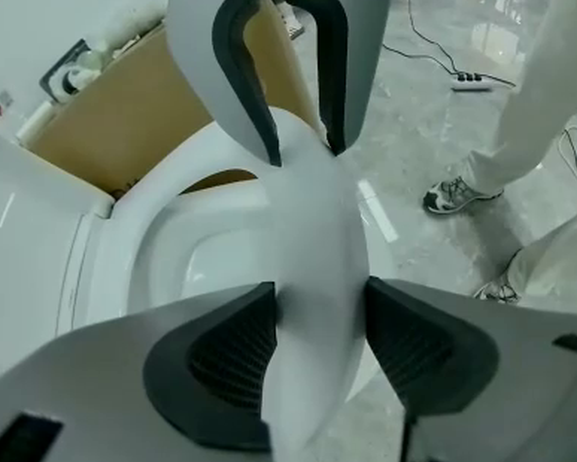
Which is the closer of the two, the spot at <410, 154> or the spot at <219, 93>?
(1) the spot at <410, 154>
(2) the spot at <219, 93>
2
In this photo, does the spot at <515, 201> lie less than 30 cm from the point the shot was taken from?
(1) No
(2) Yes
1
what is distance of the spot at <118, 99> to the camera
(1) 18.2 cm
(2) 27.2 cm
2
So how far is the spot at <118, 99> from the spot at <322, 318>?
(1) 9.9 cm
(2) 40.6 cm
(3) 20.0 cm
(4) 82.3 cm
2
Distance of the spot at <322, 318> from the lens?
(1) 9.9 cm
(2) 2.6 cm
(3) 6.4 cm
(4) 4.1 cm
1
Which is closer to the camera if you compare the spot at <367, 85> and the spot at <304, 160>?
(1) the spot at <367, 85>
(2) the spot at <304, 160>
1
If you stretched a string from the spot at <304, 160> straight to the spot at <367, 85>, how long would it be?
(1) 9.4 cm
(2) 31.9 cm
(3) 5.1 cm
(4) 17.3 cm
3
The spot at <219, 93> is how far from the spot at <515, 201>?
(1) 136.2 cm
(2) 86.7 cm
2
